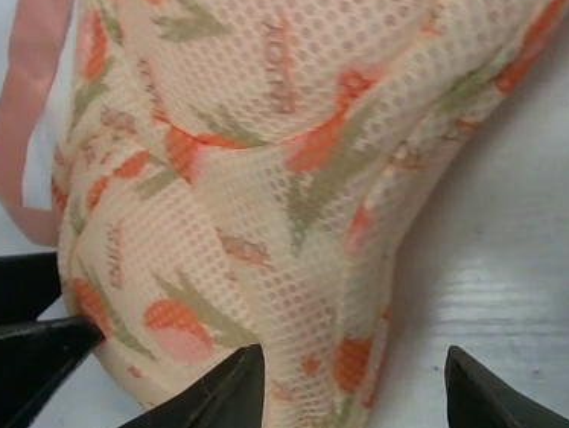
(1) Let me know the depth of the surface at column 6, row 200. Use millimeters.
Solution: 372mm
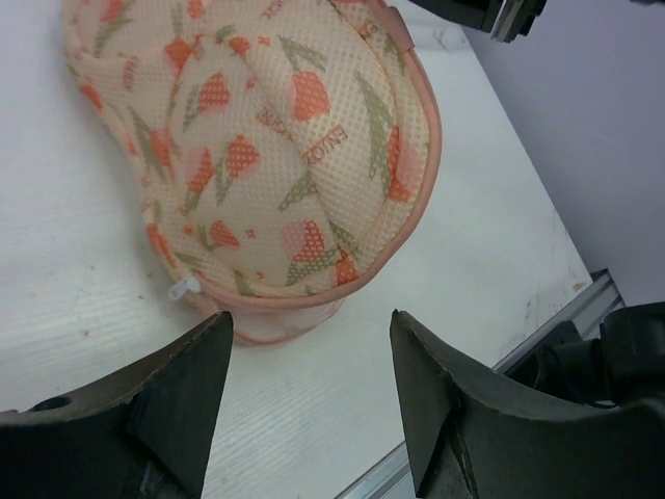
(2) Let me know the depth of the surface at column 191, row 224. Use millimeters.
Solution: 227mm
